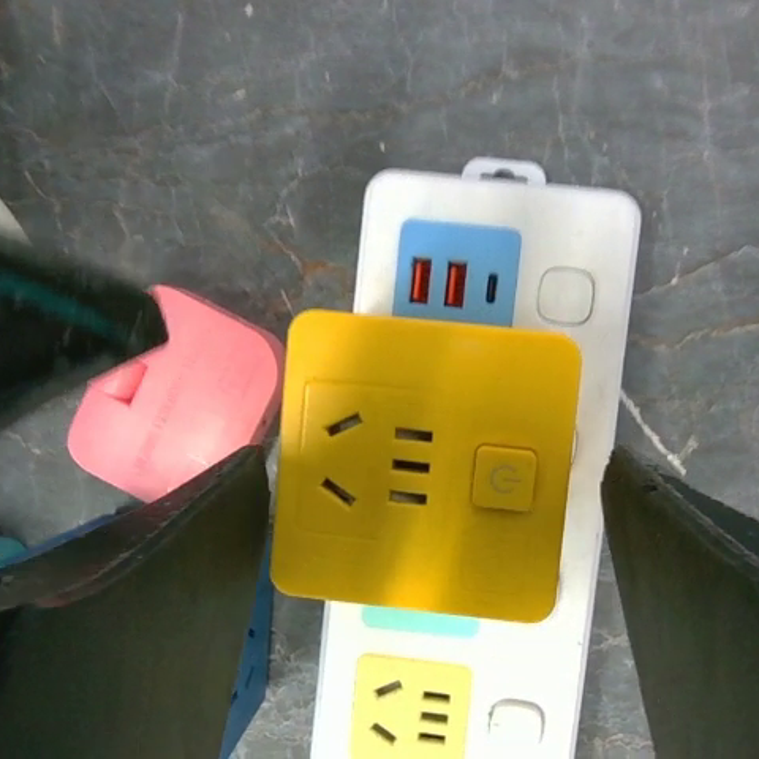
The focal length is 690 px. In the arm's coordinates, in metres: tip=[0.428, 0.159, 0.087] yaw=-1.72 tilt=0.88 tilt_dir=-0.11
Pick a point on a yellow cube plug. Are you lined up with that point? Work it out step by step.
Yellow cube plug: pixel (424, 462)
Spot straight below the gripper: (435, 458)
Offset right in the image ≈ -0.002 m
Offset up in the image ≈ 0.000 m
Image right, in the arm's axes = (cos(yaw), sin(yaw)) = (cos(-1.72), sin(-1.72)) = (-0.149, -0.989)
Image up, in the arm's axes = (-sin(yaw), cos(yaw)) = (0.989, -0.149)
Move = offset right × image right + offset up × image up = -0.002 × (-0.149, -0.989) + 0.000 × (0.989, -0.149) = (0.000, 0.002) m
Target = tip + move = (0.428, 0.159) + (0.000, 0.002) = (0.428, 0.161) m
Length of the move = √(0.000² + 0.002²) = 0.002 m
Lined up (within 0.02 m)? 0.002 < 0.02, so yes
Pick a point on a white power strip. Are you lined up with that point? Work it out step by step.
White power strip: pixel (566, 222)
Spot straight below the gripper: (435, 458)
Offset right in the image ≈ 0.033 m
Offset up in the image ≈ 0.061 m
Image right, in the arm's axes = (cos(yaw), sin(yaw)) = (cos(-1.72), sin(-1.72)) = (-0.149, -0.989)
Image up, in the arm's axes = (-sin(yaw), cos(yaw)) = (0.989, -0.149)
Move = offset right × image right + offset up × image up = 0.033 × (-0.149, -0.989) + 0.061 × (0.989, -0.149) = (0.055, -0.042) m
Target = tip + move = (0.428, 0.159) + (0.055, -0.042) = (0.483, 0.117) m
Length of the move = √(0.055² + (-0.042)²) = 0.069 m
Lined up (within 0.02 m)? 0.069 ≥ 0.02, so no
